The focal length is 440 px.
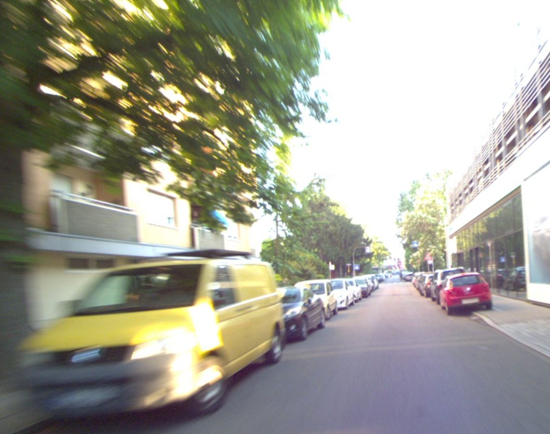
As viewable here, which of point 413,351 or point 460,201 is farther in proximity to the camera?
point 460,201

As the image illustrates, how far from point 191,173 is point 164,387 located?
8058 millimetres

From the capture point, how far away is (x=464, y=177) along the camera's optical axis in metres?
31.1

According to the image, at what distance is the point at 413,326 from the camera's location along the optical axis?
1266 cm

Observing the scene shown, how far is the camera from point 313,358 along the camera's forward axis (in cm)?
890

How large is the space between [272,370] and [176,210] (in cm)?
1462

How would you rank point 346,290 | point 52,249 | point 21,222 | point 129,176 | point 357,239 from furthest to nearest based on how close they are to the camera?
point 357,239, point 346,290, point 52,249, point 129,176, point 21,222

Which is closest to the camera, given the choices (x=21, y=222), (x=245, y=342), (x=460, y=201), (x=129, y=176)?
(x=245, y=342)

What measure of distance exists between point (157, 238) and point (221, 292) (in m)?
13.6

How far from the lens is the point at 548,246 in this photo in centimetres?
1277

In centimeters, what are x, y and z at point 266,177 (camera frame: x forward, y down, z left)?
(1424, -116, 9)

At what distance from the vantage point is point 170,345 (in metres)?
4.96

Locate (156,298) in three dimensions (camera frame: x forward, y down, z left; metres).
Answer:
(7.80, 1.37, 1.82)

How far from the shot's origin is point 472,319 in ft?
42.7

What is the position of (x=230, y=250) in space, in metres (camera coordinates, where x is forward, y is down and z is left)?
(27.11, 2.03, 2.28)

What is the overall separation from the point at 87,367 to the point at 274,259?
26121 mm

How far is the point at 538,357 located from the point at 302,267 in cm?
2791

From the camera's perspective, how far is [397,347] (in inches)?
357

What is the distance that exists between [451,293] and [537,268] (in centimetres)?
340

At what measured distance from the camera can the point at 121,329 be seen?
17.5 ft

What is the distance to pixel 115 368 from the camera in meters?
4.81

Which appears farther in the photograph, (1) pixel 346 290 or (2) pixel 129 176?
(1) pixel 346 290

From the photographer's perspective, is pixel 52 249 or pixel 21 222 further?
pixel 52 249
